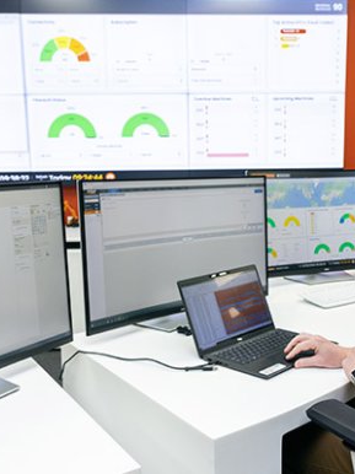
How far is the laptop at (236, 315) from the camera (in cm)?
134.7
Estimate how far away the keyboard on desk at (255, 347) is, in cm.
131.8
